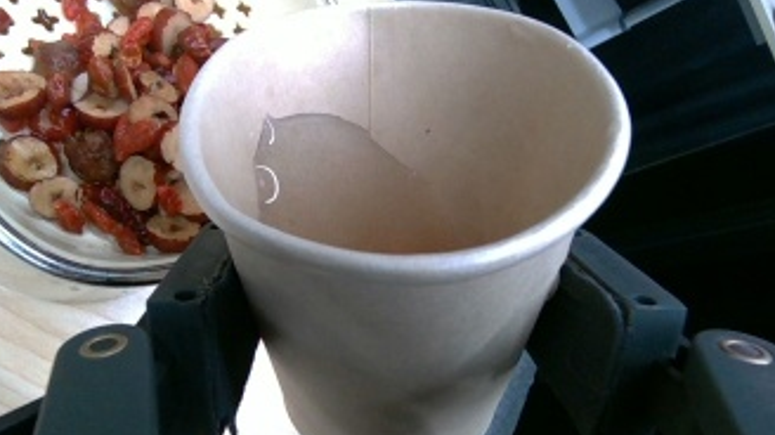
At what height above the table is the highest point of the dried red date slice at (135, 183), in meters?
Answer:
approx. 0.122 meters
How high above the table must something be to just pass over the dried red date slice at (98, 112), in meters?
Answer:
approx. 0.118 meters
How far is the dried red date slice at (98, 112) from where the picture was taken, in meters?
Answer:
approx. 0.145 meters
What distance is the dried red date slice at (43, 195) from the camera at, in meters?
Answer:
approx. 0.139 meters
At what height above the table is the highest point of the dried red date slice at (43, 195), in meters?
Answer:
approx. 0.110 meters
